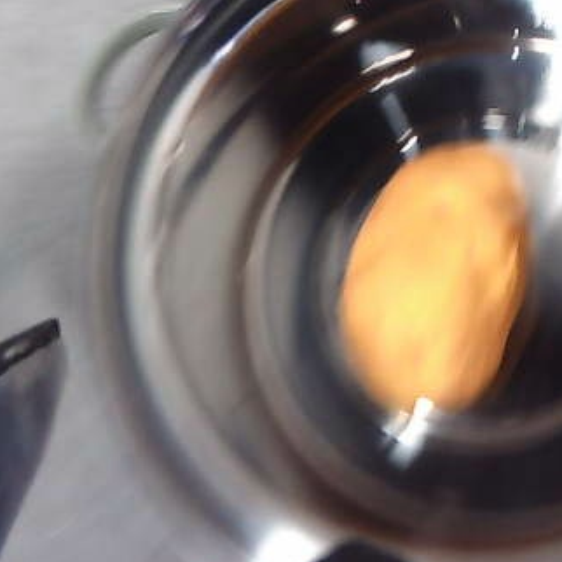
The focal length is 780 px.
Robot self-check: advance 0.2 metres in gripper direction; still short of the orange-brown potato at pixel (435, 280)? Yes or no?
No
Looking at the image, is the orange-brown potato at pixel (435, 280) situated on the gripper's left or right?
Right
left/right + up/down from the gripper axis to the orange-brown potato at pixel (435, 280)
0.030 metres right and 0.046 metres down
